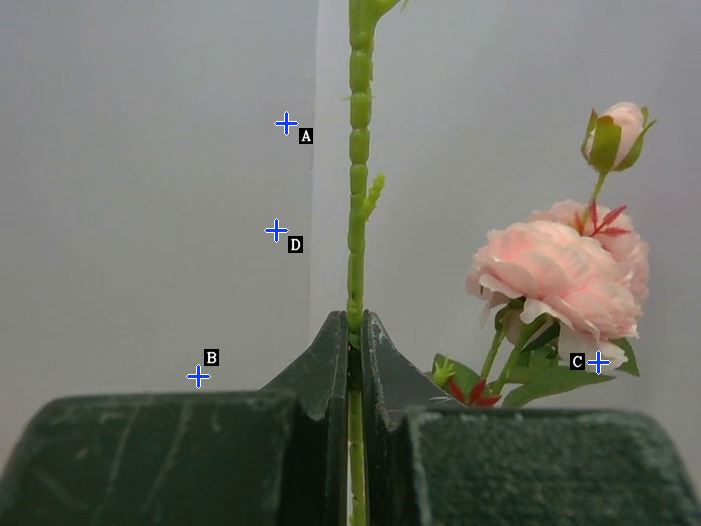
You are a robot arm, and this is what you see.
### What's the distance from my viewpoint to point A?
approximately 0.496m

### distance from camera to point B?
approximately 0.495m

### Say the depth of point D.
approximately 0.526m

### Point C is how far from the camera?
approximately 0.177m

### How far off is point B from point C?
approximately 0.435m

